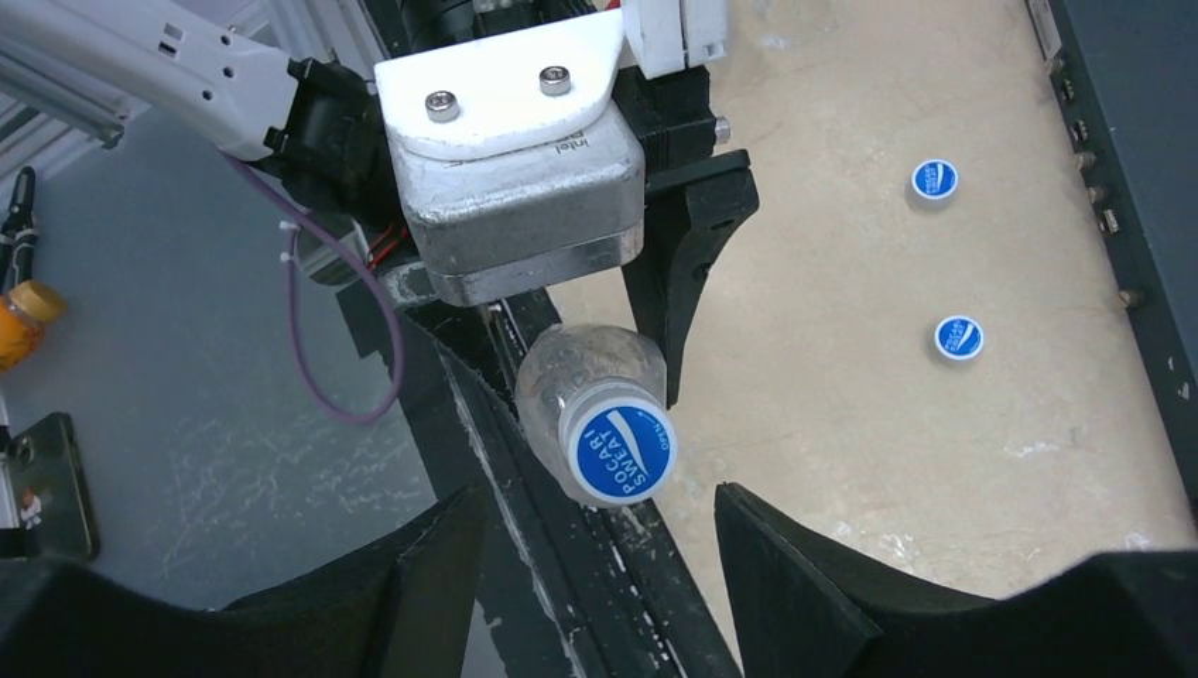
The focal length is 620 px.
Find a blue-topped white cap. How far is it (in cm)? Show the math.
Location: (958, 338)
Edges: (934, 338), (983, 338)
Size in pixels = 983 - 934 = 49 px
Physical size ~ 3.0 cm
Distance = focal length * physical size / size in pixels = 620 * 3.0 / 49 = 38.0 cm
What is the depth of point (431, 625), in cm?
9.4
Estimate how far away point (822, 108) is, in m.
0.455
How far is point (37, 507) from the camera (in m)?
0.571
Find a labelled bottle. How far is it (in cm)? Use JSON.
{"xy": [609, 466], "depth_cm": 16.3}
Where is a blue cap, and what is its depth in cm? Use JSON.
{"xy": [934, 177], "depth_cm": 41.1}
